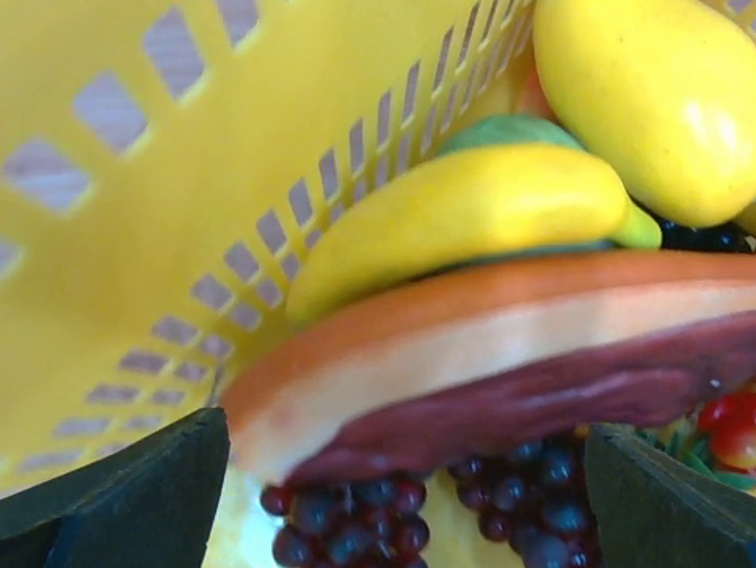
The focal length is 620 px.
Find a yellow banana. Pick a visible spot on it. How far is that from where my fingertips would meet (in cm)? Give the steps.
Where the fingertips would meet: pixel (403, 427), depth ≈ 14.9 cm
Yellow banana: pixel (468, 204), depth ≈ 20.3 cm
Forward = object depth - fingertip depth = 20.3 - 14.9 = 5.4 cm
Right of the fingertips ≈ 2.1 cm
Down from the fingertips ≈ -6.7 cm
Distance = √(forward² + right² + down²) = √(5.4² + 2.1² + (-6.7)²) = 8.9 cm
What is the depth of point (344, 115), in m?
0.194
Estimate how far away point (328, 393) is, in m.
0.211
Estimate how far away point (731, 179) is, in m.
0.225
